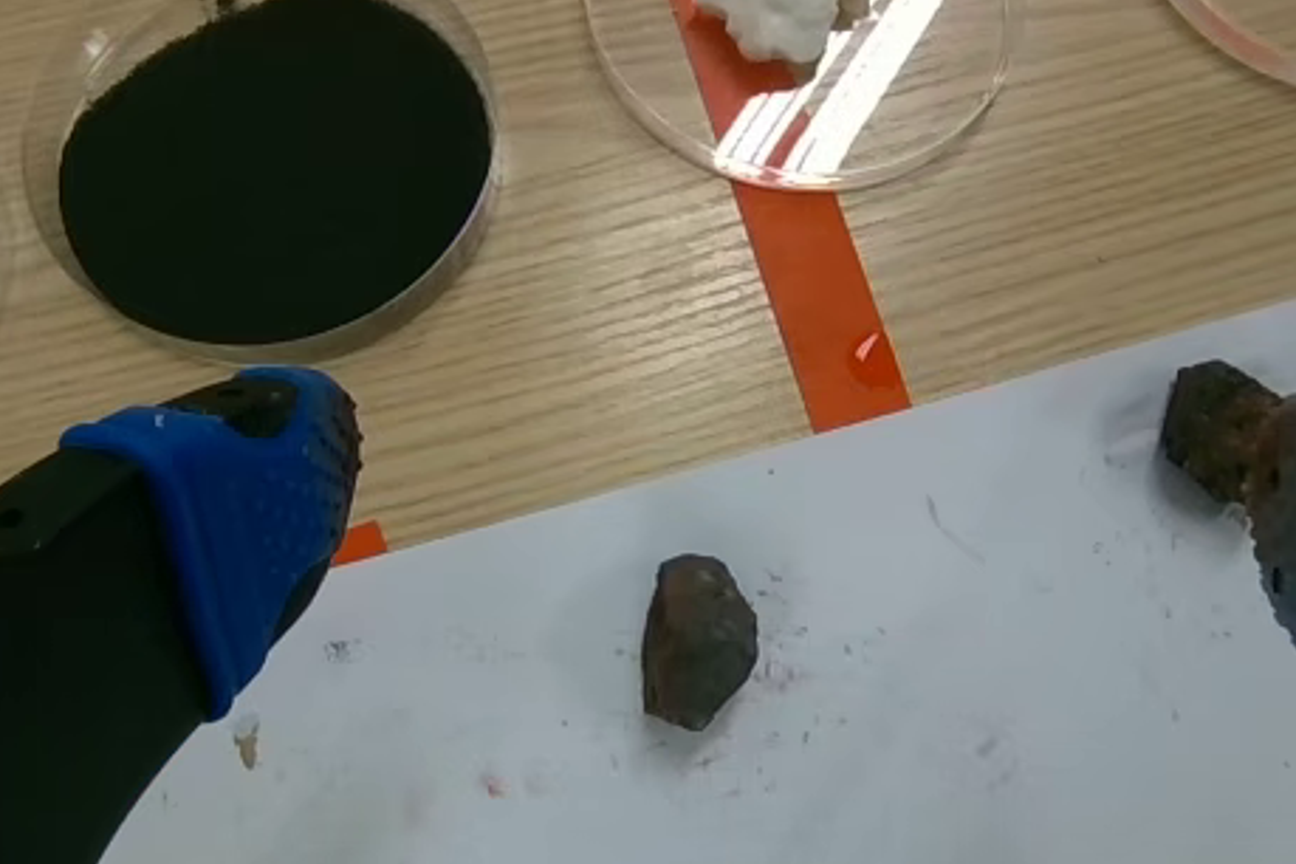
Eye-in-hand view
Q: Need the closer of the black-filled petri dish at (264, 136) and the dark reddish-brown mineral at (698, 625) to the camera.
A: The dark reddish-brown mineral, it seems.
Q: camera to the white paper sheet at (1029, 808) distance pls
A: Roughly 20 centimeters.
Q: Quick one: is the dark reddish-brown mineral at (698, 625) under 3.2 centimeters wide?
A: yes
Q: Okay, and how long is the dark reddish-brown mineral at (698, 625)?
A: It measures roughly 3 centimeters.
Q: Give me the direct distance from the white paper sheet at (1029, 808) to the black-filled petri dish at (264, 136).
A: Best guess: 19 centimeters.
